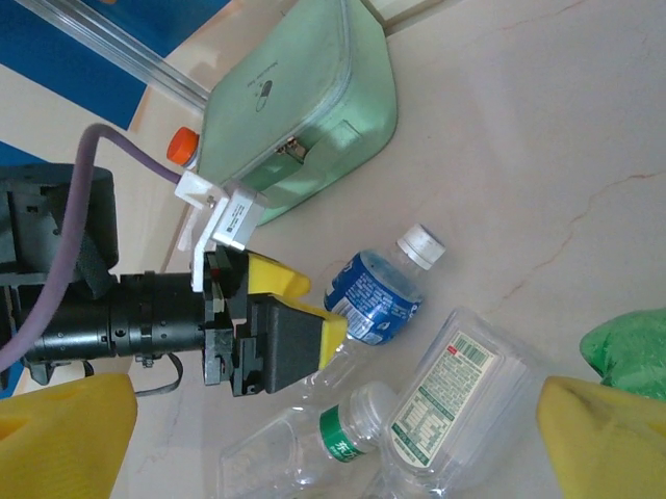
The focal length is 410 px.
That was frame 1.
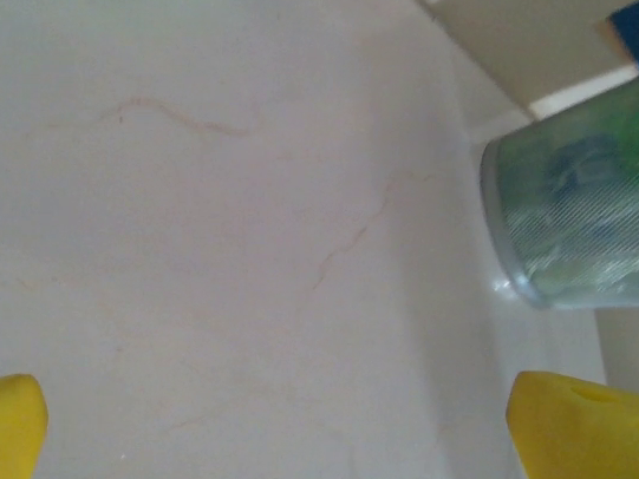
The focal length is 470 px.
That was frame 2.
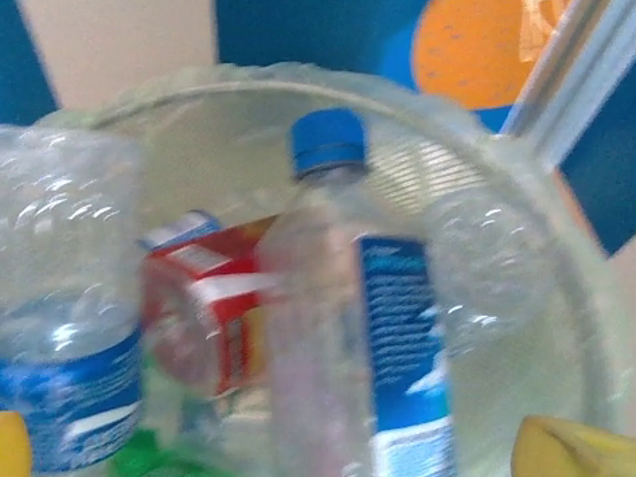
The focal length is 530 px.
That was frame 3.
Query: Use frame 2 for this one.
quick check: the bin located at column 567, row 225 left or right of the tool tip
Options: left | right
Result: right
